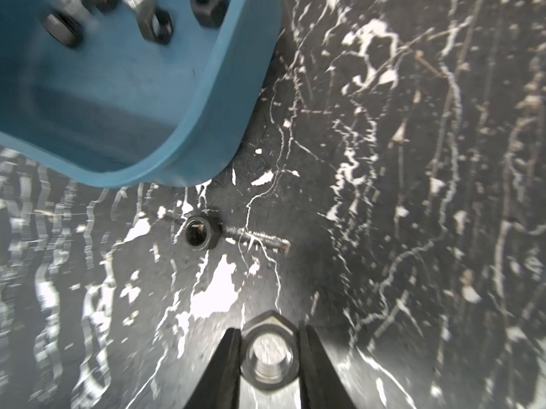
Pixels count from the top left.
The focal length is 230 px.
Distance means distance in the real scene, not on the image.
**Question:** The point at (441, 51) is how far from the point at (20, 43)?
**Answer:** 332 mm.

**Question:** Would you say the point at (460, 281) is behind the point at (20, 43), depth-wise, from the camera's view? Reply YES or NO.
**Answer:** NO.

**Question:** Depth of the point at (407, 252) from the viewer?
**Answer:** 125 mm.

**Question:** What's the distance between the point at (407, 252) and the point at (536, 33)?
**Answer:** 126 mm.

